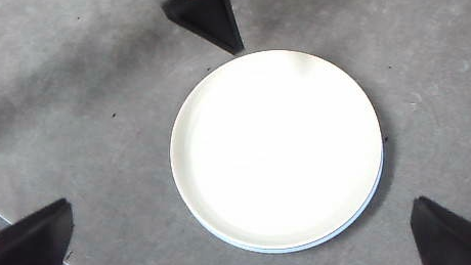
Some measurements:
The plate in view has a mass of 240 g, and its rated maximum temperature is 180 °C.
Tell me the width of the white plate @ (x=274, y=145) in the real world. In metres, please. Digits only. 0.207
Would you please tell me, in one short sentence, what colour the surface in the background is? The surface is grey.
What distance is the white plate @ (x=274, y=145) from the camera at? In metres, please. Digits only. 0.466
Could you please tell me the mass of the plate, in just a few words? 240 g
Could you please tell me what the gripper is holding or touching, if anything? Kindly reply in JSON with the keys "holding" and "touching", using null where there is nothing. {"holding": null, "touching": null}
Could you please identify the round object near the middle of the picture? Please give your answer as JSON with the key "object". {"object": "plate"}
